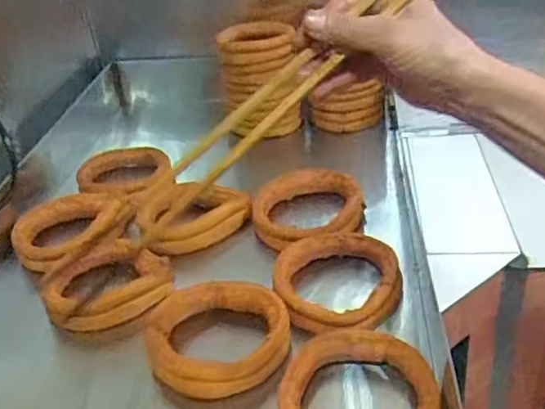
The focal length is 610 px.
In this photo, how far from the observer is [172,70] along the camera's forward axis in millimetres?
1494

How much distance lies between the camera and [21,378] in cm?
93.9

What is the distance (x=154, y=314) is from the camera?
2.603ft

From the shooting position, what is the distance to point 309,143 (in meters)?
1.37

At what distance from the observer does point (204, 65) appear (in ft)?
4.86

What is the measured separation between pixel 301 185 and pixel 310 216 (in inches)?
2.38

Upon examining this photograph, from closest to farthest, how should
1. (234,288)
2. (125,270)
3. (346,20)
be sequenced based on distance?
(346,20)
(234,288)
(125,270)

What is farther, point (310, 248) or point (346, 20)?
point (310, 248)

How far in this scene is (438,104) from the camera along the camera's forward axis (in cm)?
40.5

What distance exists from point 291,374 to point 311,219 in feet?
1.44

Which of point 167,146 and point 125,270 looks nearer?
point 125,270

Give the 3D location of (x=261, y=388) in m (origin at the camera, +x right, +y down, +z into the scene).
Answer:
(-0.013, 0.204, 0.676)

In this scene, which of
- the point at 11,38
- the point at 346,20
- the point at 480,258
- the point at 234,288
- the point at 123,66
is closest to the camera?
the point at 346,20

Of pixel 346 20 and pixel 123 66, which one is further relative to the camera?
pixel 123 66

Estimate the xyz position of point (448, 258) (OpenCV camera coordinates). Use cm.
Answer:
(29.5, 9.0, 100.4)

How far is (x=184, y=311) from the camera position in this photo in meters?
0.79

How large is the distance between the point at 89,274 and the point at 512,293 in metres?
0.68

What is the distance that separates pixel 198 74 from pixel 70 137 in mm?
368

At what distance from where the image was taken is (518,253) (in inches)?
39.02

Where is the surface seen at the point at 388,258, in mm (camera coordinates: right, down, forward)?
(151, 71, 779)

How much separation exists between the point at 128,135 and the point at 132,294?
917 mm

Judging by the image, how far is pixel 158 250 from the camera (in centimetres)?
93.5

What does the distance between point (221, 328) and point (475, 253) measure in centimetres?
46.8
